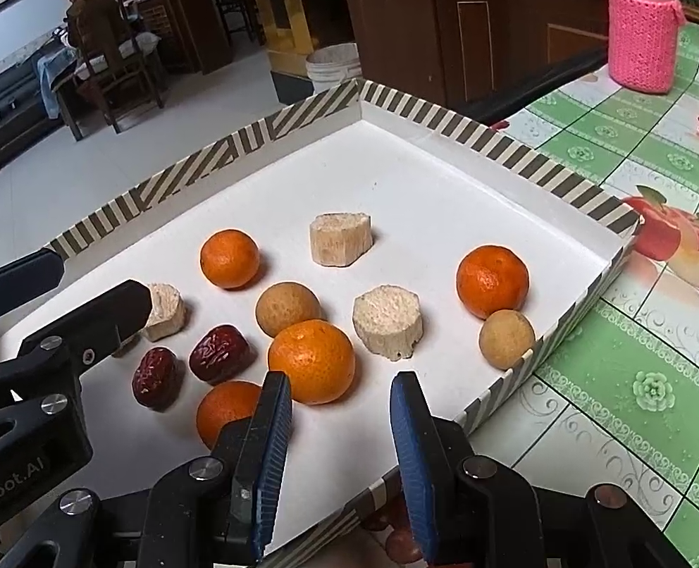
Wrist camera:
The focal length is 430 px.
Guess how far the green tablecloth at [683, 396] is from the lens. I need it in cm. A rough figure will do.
approx. 15 centimetres

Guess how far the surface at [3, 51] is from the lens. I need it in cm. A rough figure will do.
approx. 291 centimetres

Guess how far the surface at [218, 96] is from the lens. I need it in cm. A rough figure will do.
approx. 266 centimetres

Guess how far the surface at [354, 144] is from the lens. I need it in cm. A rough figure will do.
approx. 30 centimetres

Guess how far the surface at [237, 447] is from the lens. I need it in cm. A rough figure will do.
approx. 9 centimetres

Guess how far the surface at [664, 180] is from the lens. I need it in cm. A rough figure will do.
approx. 25 centimetres

